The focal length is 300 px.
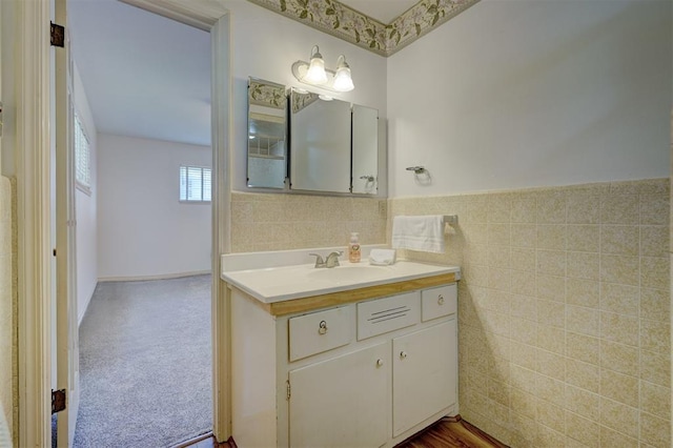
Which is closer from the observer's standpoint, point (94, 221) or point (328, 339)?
point (328, 339)

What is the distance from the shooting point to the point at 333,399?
3.82 feet

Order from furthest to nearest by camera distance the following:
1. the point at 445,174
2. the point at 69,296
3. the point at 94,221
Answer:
the point at 94,221, the point at 445,174, the point at 69,296

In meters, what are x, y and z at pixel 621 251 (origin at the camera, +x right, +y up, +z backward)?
(1.05, -0.10, -1.12)

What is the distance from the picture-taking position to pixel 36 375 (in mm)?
1042

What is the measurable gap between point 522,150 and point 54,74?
1.99m

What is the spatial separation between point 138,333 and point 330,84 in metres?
2.71

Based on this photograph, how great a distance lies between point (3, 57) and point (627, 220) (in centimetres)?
219

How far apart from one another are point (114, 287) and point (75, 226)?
3.66m

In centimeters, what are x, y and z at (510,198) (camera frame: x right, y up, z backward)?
(82, 12, -143)

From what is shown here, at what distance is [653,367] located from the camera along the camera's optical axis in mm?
1062

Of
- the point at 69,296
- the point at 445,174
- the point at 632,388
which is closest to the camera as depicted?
the point at 632,388

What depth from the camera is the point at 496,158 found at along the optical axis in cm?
150

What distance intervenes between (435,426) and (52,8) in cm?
251

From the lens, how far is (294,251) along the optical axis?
168cm

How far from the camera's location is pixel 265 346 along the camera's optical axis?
3.65 feet

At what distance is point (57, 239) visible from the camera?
1.21m

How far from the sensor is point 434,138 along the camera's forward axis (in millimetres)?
1772

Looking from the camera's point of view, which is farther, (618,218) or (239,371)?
(239,371)

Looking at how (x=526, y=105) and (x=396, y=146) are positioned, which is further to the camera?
(x=396, y=146)

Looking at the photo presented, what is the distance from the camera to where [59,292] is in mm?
1206

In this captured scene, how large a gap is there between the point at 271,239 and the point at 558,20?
1.62 m

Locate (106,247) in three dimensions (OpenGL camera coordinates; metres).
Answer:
(-3.66, -0.38, -4.85)
